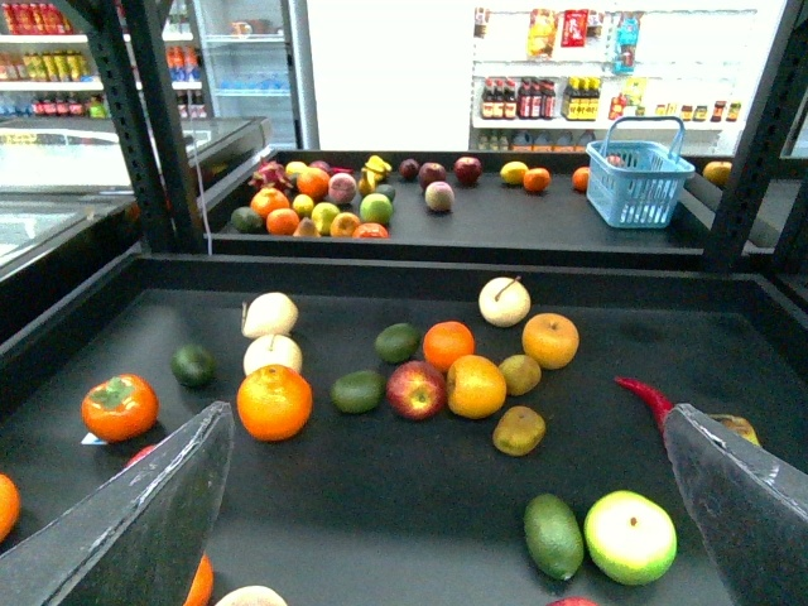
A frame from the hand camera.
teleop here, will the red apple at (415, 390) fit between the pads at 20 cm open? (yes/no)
Yes.
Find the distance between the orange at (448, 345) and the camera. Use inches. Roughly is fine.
29 in.
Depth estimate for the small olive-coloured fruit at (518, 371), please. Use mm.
729 mm.
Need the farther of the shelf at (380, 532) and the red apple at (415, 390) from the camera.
The red apple.
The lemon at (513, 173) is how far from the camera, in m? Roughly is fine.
1.62 m.
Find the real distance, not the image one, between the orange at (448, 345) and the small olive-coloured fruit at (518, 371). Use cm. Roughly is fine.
11 cm.
